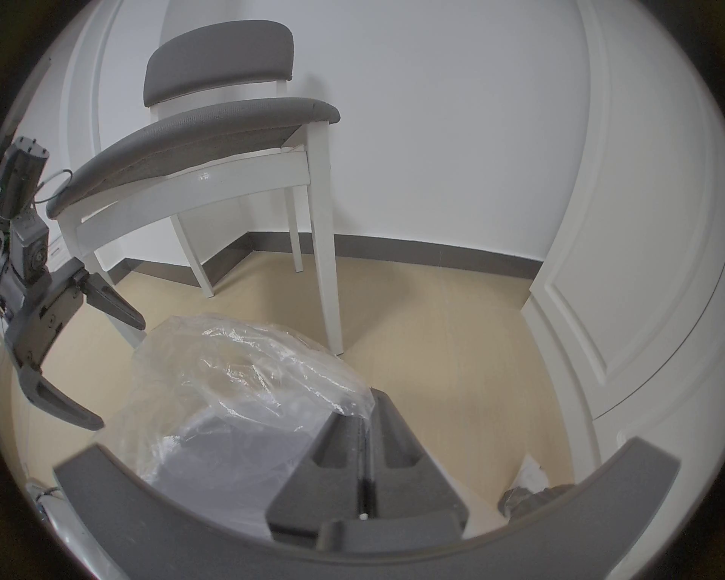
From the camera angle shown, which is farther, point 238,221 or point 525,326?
point 238,221

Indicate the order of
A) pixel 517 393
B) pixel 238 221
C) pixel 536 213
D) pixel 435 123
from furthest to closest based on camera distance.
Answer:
pixel 238 221 → pixel 536 213 → pixel 435 123 → pixel 517 393

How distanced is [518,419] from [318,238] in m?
0.51

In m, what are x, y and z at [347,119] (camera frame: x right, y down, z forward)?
(-0.045, -0.509, 0.465)

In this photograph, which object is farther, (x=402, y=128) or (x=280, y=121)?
(x=402, y=128)

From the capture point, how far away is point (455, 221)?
0.60m

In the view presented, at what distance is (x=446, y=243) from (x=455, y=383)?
48.0 cm

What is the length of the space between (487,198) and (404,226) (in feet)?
0.97

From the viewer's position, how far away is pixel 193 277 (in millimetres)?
581

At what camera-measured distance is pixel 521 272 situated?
0.66 meters

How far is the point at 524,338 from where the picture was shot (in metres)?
0.45

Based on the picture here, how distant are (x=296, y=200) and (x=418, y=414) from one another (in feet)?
2.38

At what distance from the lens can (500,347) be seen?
0.43 m

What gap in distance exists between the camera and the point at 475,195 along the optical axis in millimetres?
536

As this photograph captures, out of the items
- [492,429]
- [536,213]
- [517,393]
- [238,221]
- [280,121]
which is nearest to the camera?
[280,121]

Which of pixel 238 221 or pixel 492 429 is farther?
pixel 238 221

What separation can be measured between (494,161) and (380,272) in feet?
1.73

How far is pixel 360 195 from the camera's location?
61.1cm

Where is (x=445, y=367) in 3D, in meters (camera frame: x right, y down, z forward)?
(0.186, 0.173, 0.402)

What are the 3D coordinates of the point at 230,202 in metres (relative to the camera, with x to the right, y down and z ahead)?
(-0.501, -0.337, 0.619)

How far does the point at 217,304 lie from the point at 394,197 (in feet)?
2.22

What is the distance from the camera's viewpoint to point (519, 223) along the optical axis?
552 millimetres

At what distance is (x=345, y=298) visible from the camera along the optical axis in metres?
0.58
